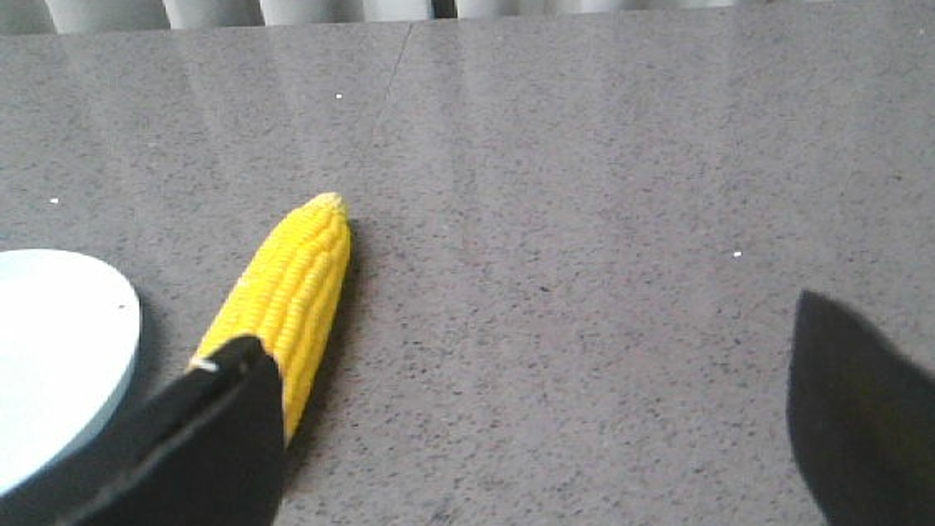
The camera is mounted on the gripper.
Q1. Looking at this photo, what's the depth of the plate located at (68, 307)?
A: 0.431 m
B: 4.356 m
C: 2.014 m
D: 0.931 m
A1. A

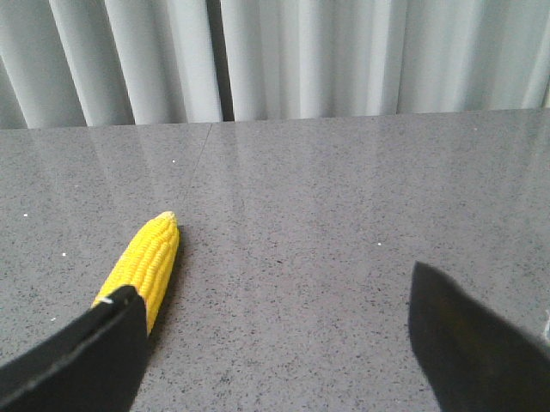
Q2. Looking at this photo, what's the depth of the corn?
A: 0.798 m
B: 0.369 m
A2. B

